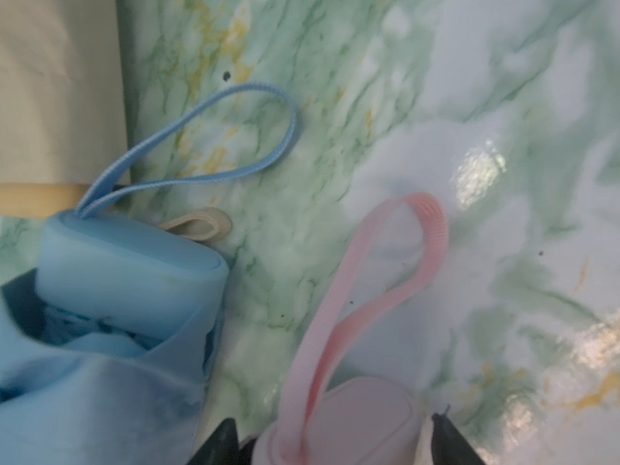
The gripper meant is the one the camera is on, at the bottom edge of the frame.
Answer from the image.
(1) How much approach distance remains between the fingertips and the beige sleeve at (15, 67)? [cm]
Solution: 4.0cm
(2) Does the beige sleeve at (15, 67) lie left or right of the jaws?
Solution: left
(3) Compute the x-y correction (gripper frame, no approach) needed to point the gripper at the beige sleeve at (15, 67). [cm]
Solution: left by 9.0cm / up by 9.3cm
